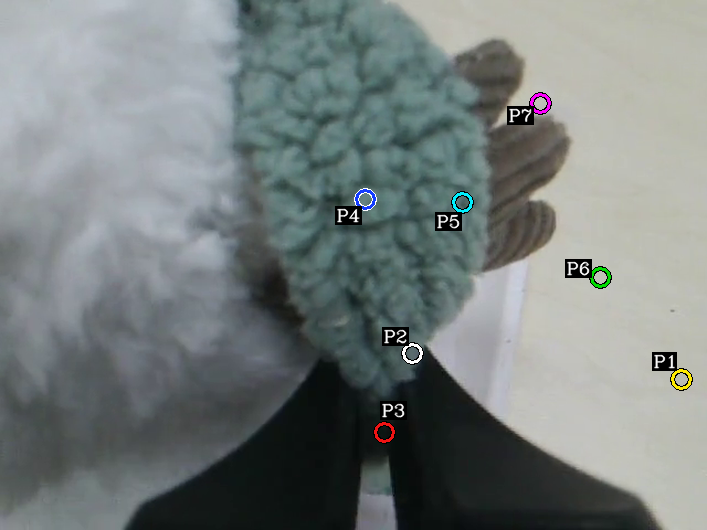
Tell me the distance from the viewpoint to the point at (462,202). roughly 3.4 in
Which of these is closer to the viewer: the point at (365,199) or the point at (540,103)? the point at (365,199)
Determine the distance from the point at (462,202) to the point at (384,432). roughly 1.7 in
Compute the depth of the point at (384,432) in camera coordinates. roughly 3.8 in
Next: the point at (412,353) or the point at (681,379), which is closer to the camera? the point at (412,353)
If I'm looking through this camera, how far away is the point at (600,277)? roughly 9.2 in
